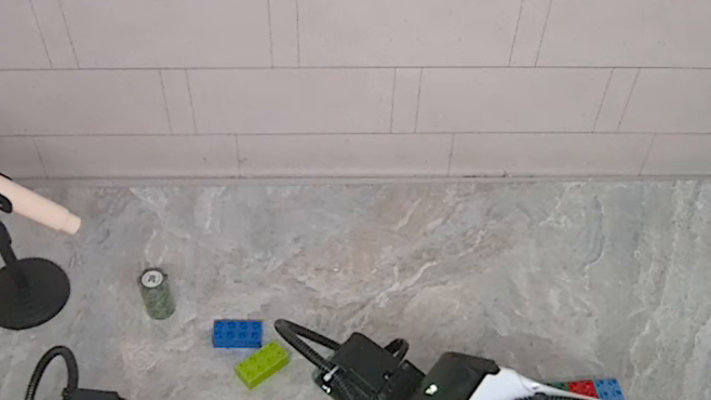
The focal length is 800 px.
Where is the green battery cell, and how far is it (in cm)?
(155, 284), 101.1 cm
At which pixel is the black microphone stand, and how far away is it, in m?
(26, 294), 1.057 m
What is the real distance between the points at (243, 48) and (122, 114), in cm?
21.6
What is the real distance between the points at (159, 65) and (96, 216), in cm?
24.5
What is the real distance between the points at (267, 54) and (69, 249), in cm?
39.1
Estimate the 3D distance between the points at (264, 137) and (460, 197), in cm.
30.8
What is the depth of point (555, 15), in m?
1.03
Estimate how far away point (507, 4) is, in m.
1.03
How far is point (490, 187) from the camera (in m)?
1.20
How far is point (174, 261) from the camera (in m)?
1.11
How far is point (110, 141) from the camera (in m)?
1.20
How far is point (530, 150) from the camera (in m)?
1.22
